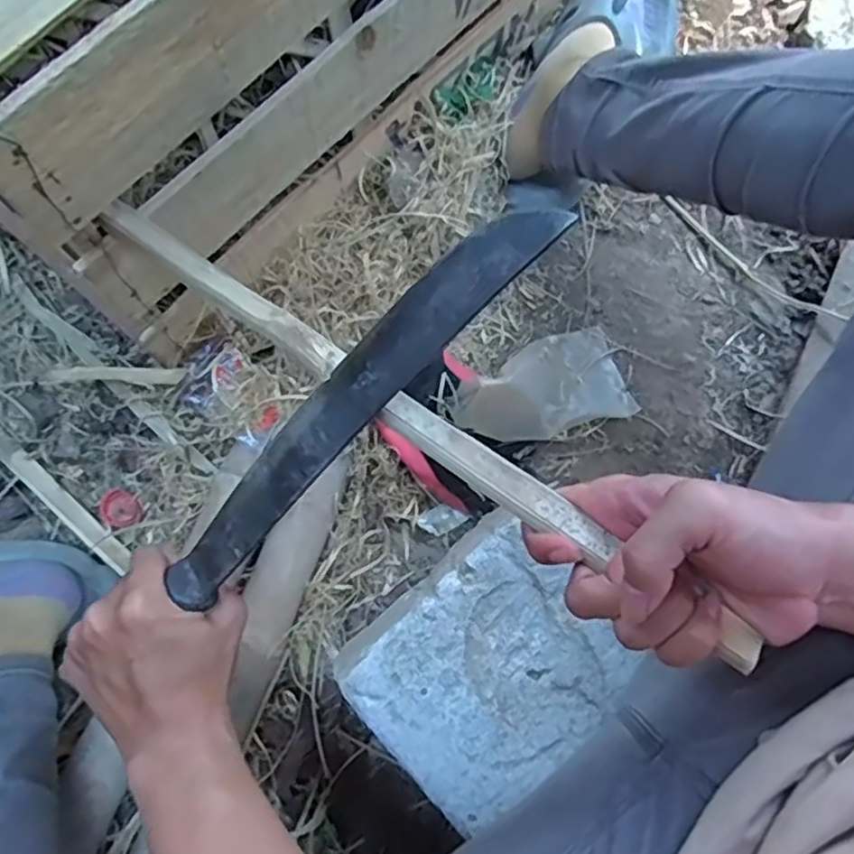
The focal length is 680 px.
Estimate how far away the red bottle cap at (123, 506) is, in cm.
60.1
